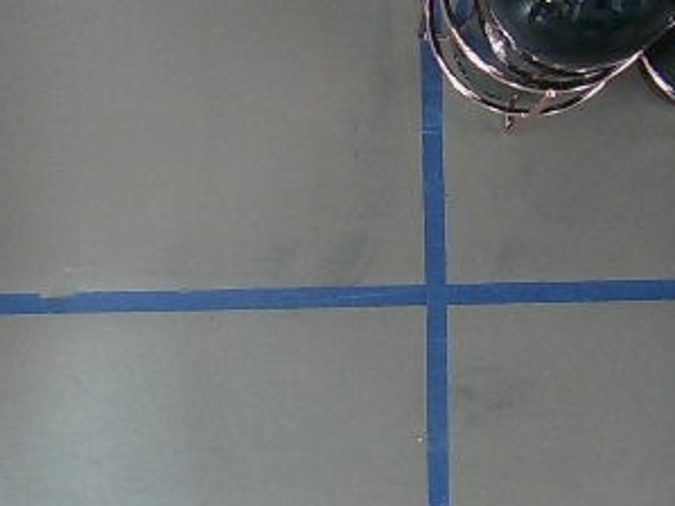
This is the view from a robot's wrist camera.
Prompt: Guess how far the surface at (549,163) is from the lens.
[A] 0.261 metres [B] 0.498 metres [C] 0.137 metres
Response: B

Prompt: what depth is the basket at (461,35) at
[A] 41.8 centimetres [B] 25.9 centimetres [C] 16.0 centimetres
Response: A

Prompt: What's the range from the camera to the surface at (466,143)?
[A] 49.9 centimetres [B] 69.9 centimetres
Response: A

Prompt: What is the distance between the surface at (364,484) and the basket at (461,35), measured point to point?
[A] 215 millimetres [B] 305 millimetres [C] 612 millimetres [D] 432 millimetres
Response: A

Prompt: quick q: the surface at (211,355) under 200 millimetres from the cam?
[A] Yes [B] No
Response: B

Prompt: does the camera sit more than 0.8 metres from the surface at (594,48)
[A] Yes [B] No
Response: B

